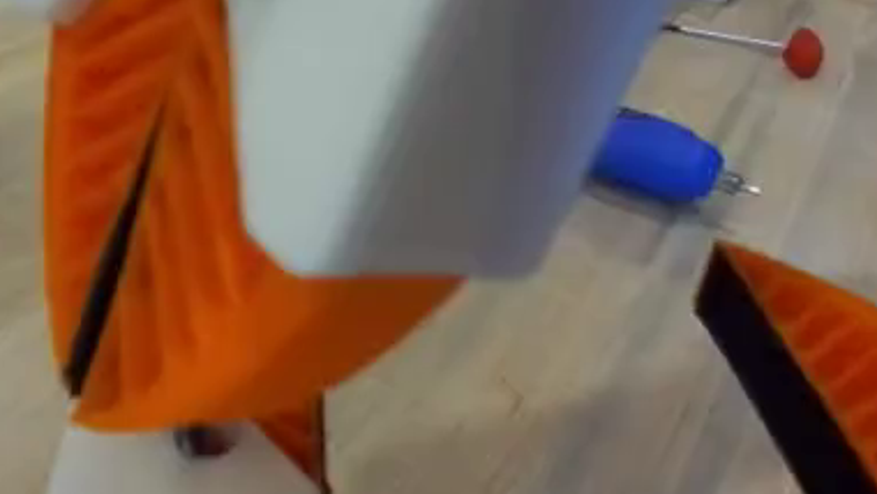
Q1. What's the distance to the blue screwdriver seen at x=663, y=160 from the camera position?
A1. It's roughly 48.5 centimeters from the lens.

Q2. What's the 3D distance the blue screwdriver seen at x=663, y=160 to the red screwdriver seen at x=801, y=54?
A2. About 26.7 centimeters.

